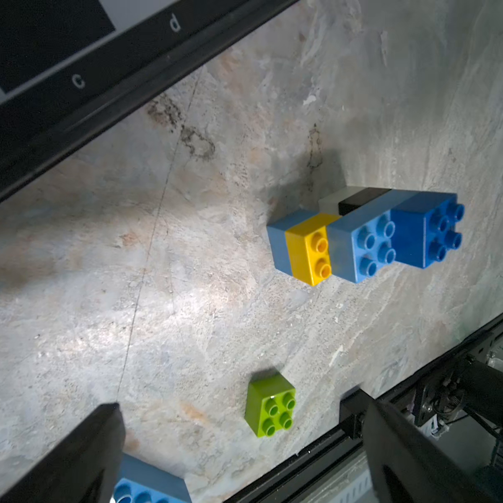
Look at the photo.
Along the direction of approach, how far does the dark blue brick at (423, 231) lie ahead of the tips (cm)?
Still 7.8 centimetres.

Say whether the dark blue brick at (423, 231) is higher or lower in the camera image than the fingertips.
In the camera image, the dark blue brick at (423, 231) appears higher than the fingertips.

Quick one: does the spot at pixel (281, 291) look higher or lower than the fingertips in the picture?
In the picture, the spot at pixel (281, 291) appears higher than the fingertips.

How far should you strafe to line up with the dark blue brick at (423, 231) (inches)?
Probably 3.8 inches to the right.

